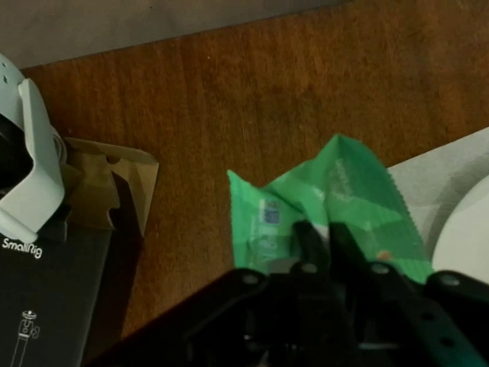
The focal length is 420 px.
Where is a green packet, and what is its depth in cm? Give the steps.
Location: (339, 189)
Edge pixels: (231, 199), (407, 210)
Size in pixels = √((407 - 231)² + (210 - 199)²) = 176 px
True size ≈ 7.4 cm
Depth = focal length × true size / size in pixels = 420 × 7.4 / 176 = 17.7 cm
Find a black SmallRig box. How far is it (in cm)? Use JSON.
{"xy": [57, 281], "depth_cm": 28.2}
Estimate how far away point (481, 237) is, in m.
0.31
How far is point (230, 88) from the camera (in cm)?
36.7
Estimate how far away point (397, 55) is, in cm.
35.6
